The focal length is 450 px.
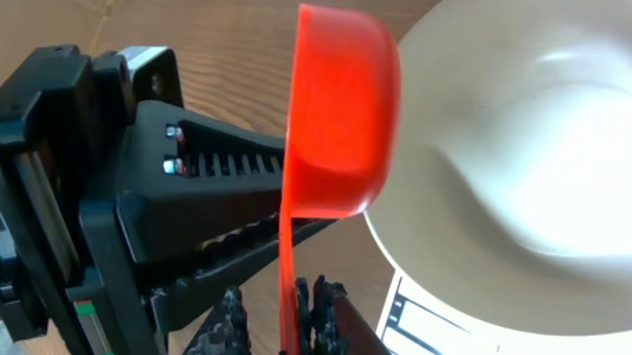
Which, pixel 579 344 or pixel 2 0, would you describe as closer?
pixel 579 344

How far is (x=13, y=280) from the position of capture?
0.107m

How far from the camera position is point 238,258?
0.133 meters

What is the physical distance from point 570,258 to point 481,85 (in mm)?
103

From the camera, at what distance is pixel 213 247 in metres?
0.133

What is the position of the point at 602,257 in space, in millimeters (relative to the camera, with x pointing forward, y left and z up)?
(226, -133, -37)

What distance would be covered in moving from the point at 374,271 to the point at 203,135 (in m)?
0.227

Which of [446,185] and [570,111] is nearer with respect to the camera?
[570,111]

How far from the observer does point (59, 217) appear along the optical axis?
0.103 m

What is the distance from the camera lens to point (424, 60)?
25.2 centimetres

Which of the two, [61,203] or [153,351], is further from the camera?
[153,351]

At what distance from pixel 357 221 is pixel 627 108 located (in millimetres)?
185

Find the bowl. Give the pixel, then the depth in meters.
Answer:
[560,129], 0.251 meters

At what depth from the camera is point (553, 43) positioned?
244 millimetres

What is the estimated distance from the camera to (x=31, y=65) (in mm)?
114

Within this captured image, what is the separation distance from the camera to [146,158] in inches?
4.74

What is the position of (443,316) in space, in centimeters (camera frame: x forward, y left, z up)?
(28.5, -7.6, -8.5)

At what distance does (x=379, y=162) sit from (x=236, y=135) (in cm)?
6.1
